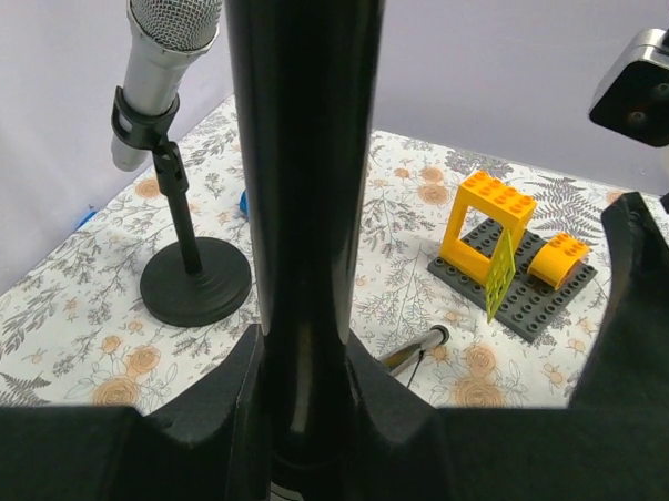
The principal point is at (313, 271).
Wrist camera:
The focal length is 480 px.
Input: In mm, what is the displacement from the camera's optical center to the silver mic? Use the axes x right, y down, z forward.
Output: (-72, -128, 246)
